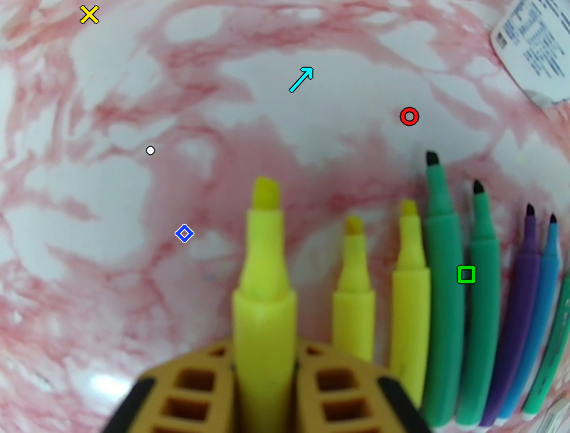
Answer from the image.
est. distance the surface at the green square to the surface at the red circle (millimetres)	74
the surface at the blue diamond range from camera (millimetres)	105
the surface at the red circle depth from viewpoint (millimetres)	115
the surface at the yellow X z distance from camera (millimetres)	120
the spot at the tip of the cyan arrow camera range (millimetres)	116
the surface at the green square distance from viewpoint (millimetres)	105
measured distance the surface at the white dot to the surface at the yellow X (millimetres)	109
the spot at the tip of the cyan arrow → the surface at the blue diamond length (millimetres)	84
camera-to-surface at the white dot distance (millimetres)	109
